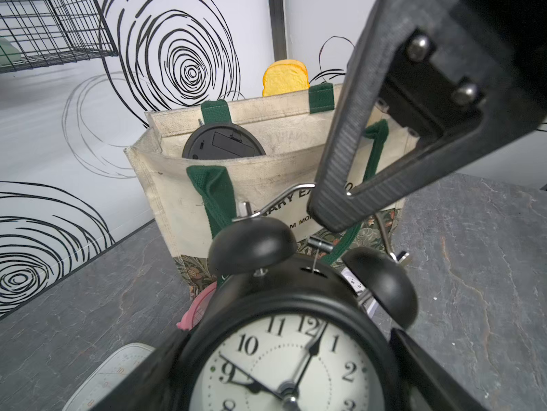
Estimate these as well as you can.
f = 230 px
Q: Does the cream boxy canvas bag located at [258, 178] appear closer to the camera than the black round disc located at [221, 142] in this picture? Write 1 for yes and 0 for no.
A: 1
Q: What's the depth of the point at [88, 324] in this frame? Tell me briefly.
A: Somewhere near 14.4 in.
Q: Compare the point at [179, 260] with the point at [537, 204]: which one is closer to the camera? Answer in a sentence.
A: The point at [179, 260] is closer.
Q: What's the 3D distance the cream boxy canvas bag located at [258, 178] to the black round disc located at [221, 142]? Tell me briefly.
A: Best guess: 4.4 in.
Q: What depth does the camera see the point at [546, 70] at? Answer in a sentence.
A: It's about 2.4 in away.
Q: does the point at [27, 330] sit closer to the lens than the point at [372, 105] does
Write 1 for yes and 0 for no.
A: 0
Q: How far is the point at [525, 254] from where the picture was taken? Tell me briefly.
A: Approximately 13.3 in.
